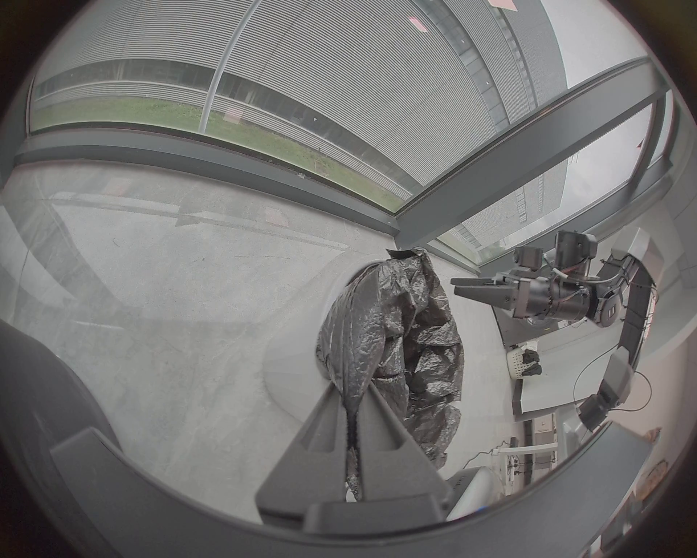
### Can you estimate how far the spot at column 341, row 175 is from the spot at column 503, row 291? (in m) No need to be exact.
Approximately 0.53 m

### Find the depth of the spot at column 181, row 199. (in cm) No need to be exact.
Approximately 29 cm

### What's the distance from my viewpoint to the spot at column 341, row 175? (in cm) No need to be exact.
Approximately 54 cm

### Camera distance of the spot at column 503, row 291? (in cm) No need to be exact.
Approximately 20 cm

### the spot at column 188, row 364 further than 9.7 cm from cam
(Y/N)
Y

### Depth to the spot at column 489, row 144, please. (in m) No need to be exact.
Approximately 0.45 m

